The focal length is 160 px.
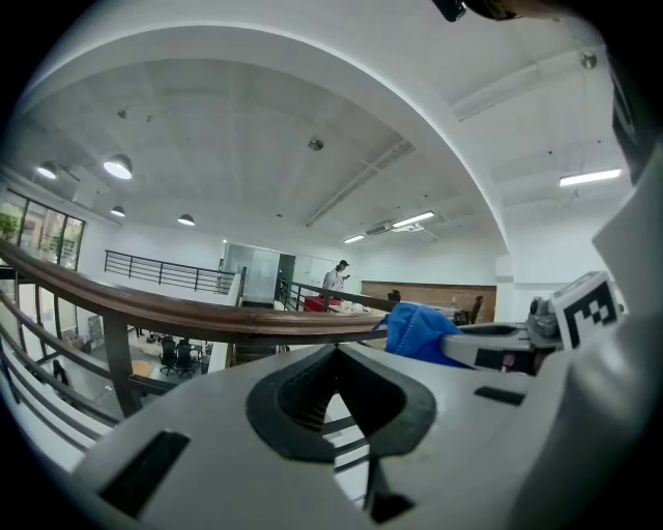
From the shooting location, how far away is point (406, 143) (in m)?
2.067

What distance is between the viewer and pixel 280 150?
9.037 ft

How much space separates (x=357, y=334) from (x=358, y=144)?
125.14 inches

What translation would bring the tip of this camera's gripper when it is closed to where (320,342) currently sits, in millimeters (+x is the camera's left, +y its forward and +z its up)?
(45, 278, -144)

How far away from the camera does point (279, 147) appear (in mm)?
2678

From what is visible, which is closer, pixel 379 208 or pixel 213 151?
pixel 213 151

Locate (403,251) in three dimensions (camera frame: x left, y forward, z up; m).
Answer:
(-2.554, 5.539, 0.607)

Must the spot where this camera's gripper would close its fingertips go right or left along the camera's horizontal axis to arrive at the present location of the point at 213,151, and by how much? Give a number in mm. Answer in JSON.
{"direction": "left", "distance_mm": 2788}

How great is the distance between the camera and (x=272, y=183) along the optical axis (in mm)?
3977

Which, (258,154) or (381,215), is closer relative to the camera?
(258,154)

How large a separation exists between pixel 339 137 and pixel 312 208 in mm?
3114

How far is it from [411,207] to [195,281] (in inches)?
305.93

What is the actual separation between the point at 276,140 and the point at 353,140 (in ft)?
4.971

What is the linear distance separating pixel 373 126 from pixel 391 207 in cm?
248.2

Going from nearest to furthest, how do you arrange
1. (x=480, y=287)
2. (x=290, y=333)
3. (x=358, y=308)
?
(x=290, y=333)
(x=358, y=308)
(x=480, y=287)

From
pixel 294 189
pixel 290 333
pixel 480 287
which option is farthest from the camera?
pixel 294 189

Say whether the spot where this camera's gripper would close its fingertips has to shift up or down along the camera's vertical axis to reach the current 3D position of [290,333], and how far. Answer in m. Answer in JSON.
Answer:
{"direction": "down", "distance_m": 0.107}

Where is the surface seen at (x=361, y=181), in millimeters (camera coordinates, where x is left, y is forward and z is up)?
(-599, 3293, 1960)

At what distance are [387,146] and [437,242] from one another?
3358 mm

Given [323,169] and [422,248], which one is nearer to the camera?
[323,169]

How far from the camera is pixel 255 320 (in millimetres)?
323

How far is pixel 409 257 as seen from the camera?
5293 millimetres

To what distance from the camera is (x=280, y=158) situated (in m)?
3.014

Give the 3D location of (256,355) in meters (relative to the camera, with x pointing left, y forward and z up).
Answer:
(2.278, 3.935, -2.575)

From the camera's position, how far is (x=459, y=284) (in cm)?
366.7

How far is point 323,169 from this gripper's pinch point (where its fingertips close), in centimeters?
391.4

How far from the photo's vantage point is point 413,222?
3708 mm
